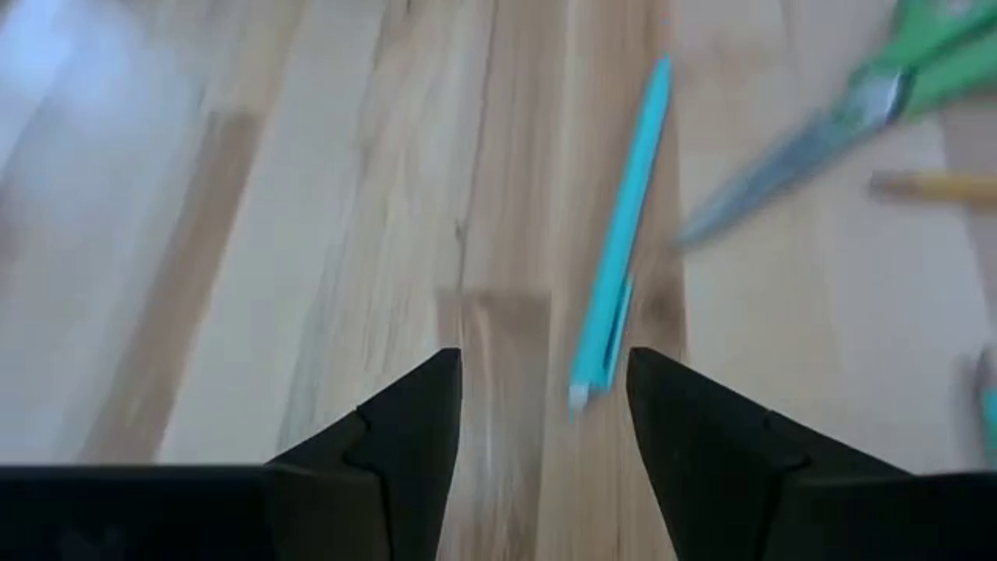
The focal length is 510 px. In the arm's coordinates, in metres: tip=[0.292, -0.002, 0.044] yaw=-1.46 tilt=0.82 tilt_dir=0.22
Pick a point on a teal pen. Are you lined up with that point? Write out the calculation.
Teal pen: at (623, 234)
Going straight down, the gripper lands at: (557, 422)
Gap right in the image ≈ 0.027 m
Gap up in the image ≈ 0.062 m
Image right, in the arm's axes = (cos(yaw), sin(yaw)) = (cos(-1.46), sin(-1.46)) = (0.111, -0.994)
Image up, in the arm's axes = (-sin(yaw), cos(yaw)) = (0.994, 0.111)
Move = gap right * image right + gap up * image up = 0.027 * (0.111, -0.994) + 0.062 * (0.994, 0.111) = (0.065, -0.020) m
Target = tip + move = (0.292, -0.002) + (0.065, -0.020) = (0.357, -0.022) m
Length of the move = sqrt(0.065^2 + (-0.020)^2) = 0.068 m
Lined up (within 0.02 m)? 0.068 >= 0.02, so no
